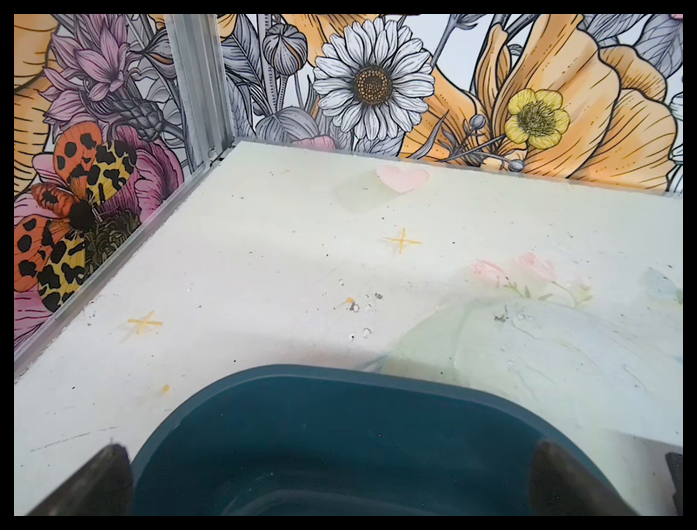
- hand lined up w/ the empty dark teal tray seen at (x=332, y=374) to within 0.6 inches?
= no
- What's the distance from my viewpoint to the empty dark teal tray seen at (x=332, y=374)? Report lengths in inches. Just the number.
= 6.5
